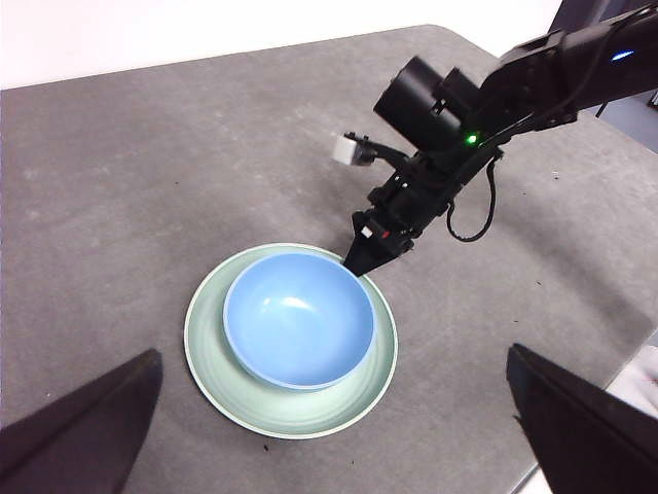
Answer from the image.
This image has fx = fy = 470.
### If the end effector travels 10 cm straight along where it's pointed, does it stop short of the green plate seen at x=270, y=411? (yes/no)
yes

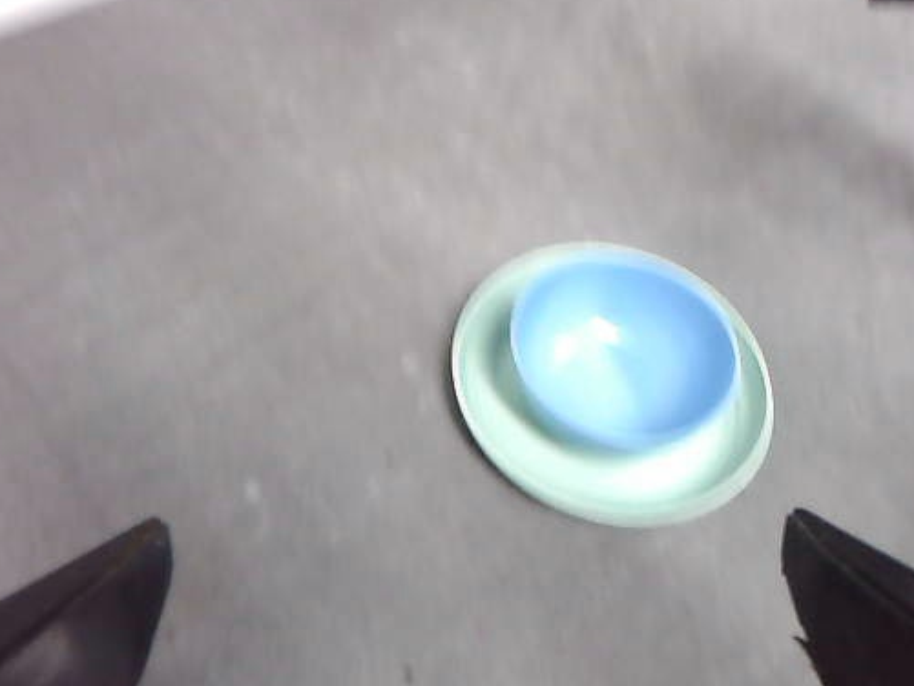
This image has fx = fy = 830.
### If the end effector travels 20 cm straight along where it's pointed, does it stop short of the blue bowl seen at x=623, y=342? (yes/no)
yes

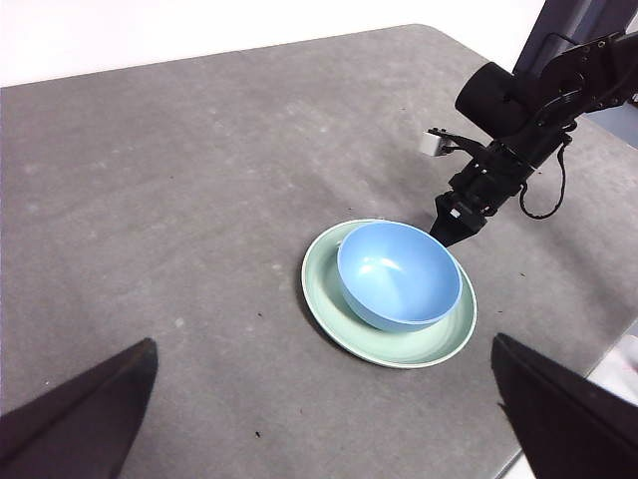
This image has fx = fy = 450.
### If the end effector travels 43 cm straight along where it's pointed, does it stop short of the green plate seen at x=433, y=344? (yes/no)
no

